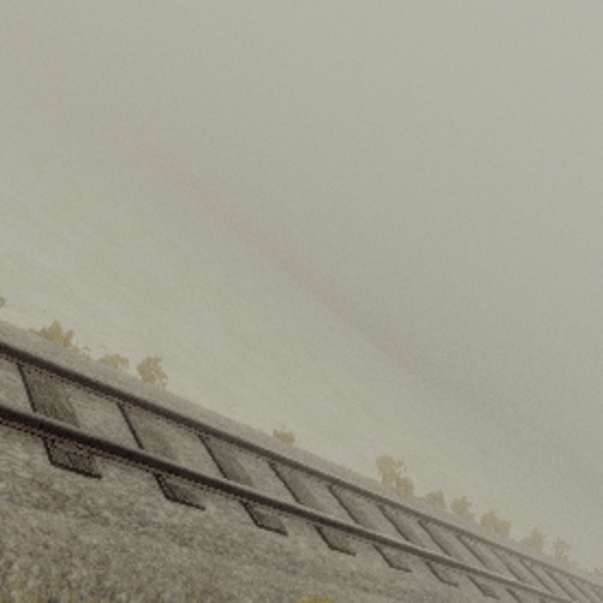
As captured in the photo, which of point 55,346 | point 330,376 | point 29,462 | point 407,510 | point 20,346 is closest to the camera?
point 29,462

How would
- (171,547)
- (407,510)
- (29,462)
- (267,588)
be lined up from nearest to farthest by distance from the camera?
(29,462) < (171,547) < (267,588) < (407,510)

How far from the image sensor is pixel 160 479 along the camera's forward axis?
25.2 feet

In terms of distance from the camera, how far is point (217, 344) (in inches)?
845

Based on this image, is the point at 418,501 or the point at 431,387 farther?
the point at 431,387

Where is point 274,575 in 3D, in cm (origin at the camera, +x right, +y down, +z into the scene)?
(-32, 323, 776)

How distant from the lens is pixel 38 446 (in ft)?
22.1

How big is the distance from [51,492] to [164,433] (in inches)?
117

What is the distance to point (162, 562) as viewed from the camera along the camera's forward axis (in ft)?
21.4

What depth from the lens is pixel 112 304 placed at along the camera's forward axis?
18322 mm

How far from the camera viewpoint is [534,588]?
44.3 feet

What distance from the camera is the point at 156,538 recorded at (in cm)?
684

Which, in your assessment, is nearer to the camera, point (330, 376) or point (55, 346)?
point (55, 346)

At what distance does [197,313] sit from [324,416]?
569cm

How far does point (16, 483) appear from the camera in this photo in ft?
19.8

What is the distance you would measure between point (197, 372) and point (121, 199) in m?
22.1

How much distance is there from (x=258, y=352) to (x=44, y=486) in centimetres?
1783
